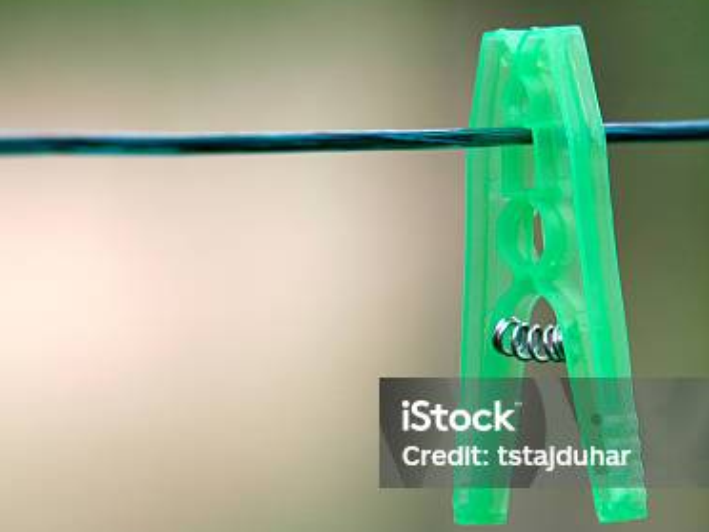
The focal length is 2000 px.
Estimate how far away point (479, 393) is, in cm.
30.8
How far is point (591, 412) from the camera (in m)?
0.286
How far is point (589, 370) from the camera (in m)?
0.287
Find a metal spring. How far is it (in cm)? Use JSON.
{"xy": [528, 340], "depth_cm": 29.9}
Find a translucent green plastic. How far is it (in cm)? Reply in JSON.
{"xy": [561, 264], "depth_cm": 29.2}
